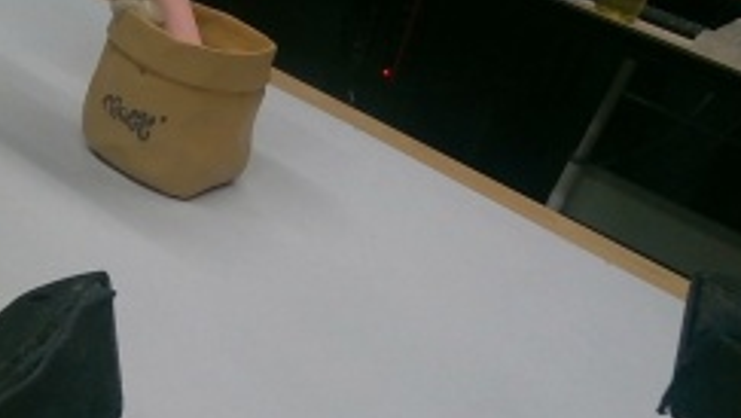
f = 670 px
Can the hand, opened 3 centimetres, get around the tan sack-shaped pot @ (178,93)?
no
